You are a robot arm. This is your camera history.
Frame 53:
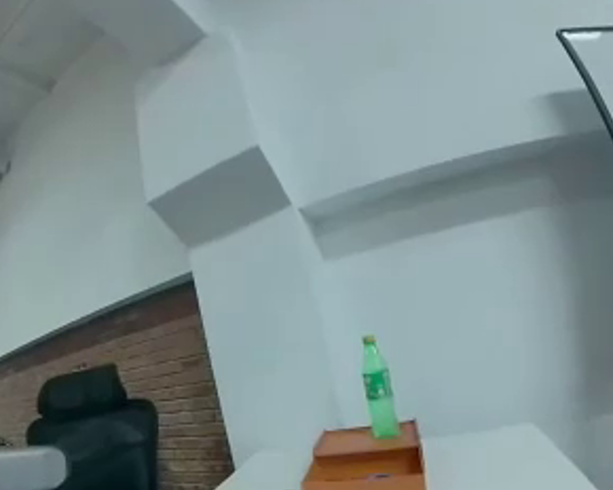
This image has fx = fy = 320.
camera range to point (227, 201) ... 0.972 m.
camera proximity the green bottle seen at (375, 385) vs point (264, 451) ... The green bottle seen at (375, 385).
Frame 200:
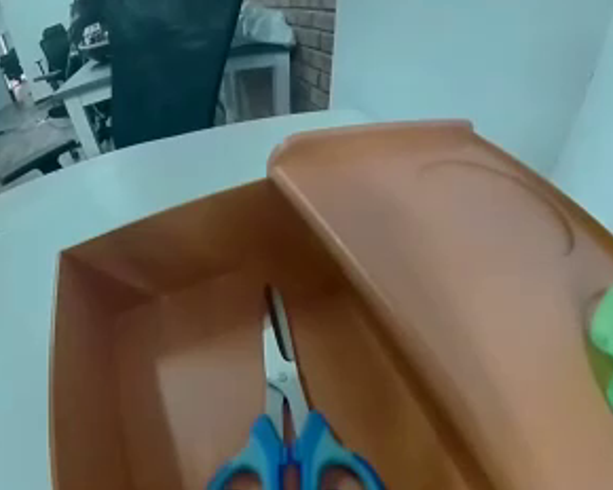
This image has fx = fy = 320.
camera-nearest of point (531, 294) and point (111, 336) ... Point (531, 294).
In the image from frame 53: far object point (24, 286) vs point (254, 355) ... Point (24, 286).
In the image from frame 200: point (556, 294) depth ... 0.105 m.
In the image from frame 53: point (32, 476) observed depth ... 0.102 m.
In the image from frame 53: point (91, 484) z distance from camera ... 0.714 m.
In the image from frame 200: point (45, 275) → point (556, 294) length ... 0.308 m.
